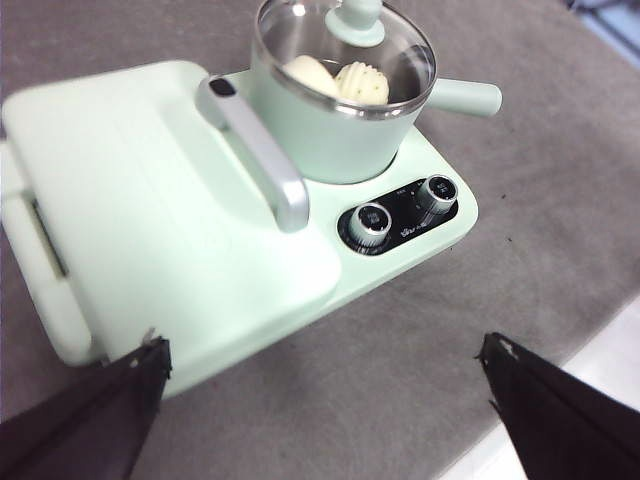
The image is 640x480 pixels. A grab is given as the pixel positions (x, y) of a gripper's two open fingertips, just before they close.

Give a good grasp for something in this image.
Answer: [[202, 158], [298, 154]]

